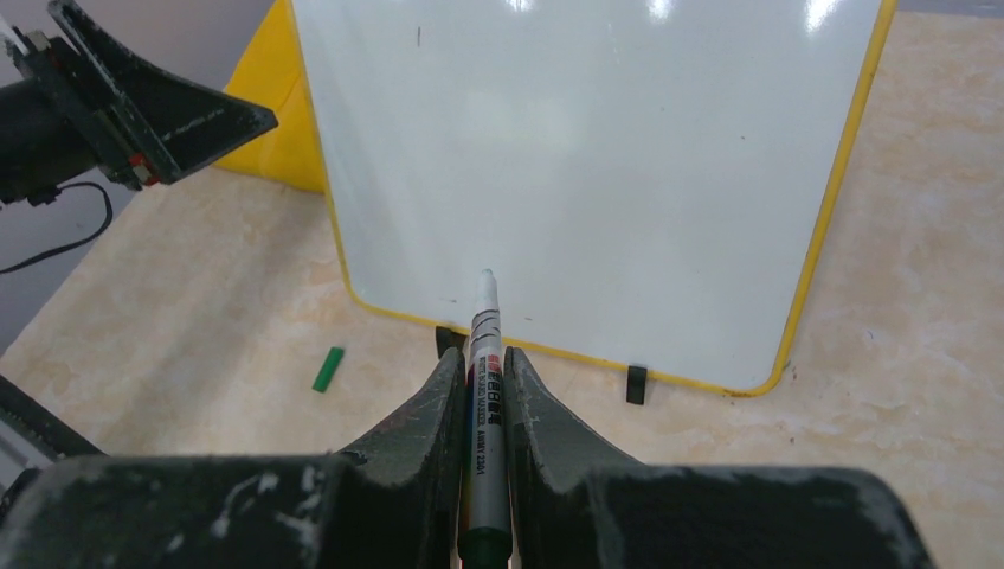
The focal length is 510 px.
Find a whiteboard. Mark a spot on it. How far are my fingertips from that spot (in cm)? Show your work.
Where the fingertips would meet: pixel (488, 359), depth: about 14.9 cm
Whiteboard: pixel (580, 145), depth: about 30.9 cm
Forward = object depth - fingertip depth = 30.9 - 14.9 = 16.0 cm
Right of the fingertips: about 5.1 cm
Down from the fingertips: about -10.7 cm
Straight-line distance = sqrt(forward^2 + right^2 + down^2) = sqrt(16.0^2 + 5.1^2 + (-10.7)^2) = 19.9 cm
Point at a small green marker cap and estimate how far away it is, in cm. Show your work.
Location: (336, 352)
Edges: (317, 391), (338, 347)
Size in pixels = sqrt((338 - 317)^2 + (391 - 347)^2) = 49 px
Physical size: about 4.2 cm
Depth = focal length * physical size / size in pixels = 510 * 4.2 / 49 = 43.7 cm
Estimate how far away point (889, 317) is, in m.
0.375
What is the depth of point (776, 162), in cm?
27.0
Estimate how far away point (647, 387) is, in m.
0.394
